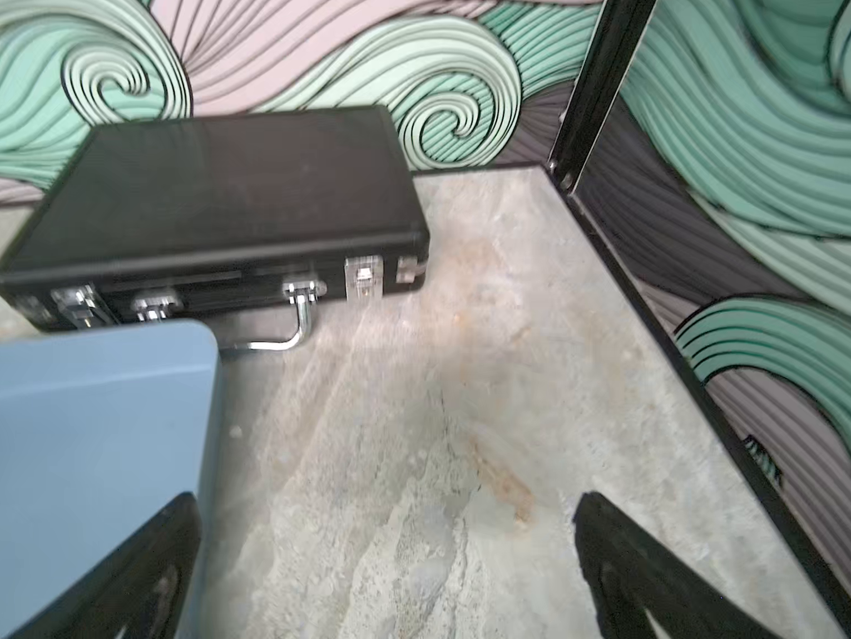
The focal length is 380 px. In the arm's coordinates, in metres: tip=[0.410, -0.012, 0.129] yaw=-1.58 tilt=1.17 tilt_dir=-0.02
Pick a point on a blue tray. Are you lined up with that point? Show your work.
Blue tray: at (28, 447)
Where the gripper would land if lowered vertically: (369, 584)
Gap right in the image ≈ -0.216 m
Gap up in the image ≈ 0.062 m
Image right, in the arm's axes = (cos(yaw), sin(yaw)) = (cos(-1.58), sin(-1.58)) = (-0.009, -1.000)
Image up, in the arm's axes = (-sin(yaw), cos(yaw)) = (1.000, -0.009)
Move = gap right × image right + gap up × image up = -0.216 × (-0.009, -1.000) + 0.062 × (1.000, -0.009) = (0.064, 0.215) m
Goal = tip + move = (0.410, -0.012) + (0.064, 0.215) = (0.474, 0.203) m
Length of the move = √(0.064² + 0.215²) = 0.224 m
Lined up (within 0.02 m)? 0.224 ≥ 0.02, so no
